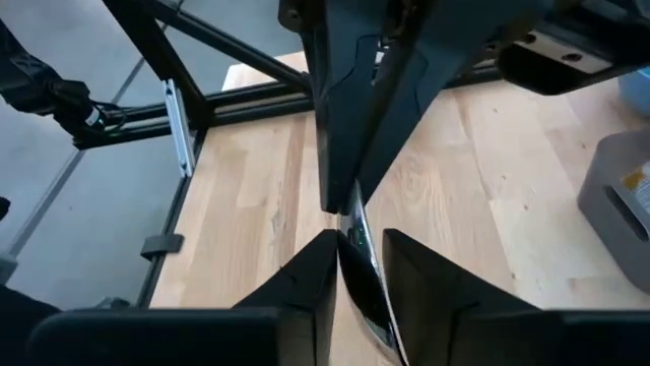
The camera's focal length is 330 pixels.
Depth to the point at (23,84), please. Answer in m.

0.515 m

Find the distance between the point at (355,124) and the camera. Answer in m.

0.095 m

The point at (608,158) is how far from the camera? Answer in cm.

30.4 cm

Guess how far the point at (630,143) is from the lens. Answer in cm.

30.5 cm

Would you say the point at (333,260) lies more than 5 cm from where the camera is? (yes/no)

yes

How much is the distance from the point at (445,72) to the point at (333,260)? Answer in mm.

63 mm

